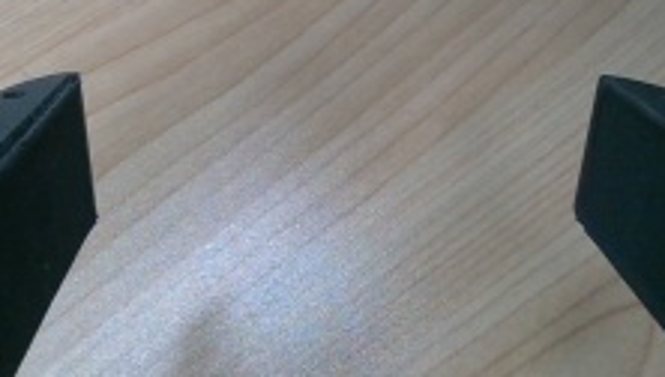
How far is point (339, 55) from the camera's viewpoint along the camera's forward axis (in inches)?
6.51

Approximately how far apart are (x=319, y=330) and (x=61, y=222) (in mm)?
62

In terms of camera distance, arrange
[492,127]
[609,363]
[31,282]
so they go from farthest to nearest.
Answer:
[492,127], [609,363], [31,282]

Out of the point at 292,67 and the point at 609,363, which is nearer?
the point at 609,363

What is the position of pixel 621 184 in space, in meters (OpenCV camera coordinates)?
(0.042, -0.001, 0.097)

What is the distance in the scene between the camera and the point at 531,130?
0.156 m

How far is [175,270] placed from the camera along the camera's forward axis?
0.142 metres

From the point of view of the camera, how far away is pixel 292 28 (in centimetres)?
16.9

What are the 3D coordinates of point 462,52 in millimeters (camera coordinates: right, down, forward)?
(33, -35, 165)

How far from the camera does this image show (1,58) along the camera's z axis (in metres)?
0.166

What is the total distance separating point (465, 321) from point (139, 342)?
2.65 inches

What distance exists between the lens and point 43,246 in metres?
0.087

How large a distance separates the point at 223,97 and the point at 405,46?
0.159 feet

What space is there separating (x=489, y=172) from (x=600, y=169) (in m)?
0.050

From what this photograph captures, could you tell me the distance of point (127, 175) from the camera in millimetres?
151

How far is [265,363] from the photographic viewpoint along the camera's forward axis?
134 mm

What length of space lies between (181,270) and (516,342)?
0.071 metres

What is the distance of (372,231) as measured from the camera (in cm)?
14.5

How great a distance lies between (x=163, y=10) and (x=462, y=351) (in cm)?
11.5

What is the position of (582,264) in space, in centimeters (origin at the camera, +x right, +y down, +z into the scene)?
(5.3, 1.6, 14.2)

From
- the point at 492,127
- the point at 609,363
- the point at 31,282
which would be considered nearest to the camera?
the point at 31,282

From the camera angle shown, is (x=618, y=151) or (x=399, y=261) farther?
(x=399, y=261)
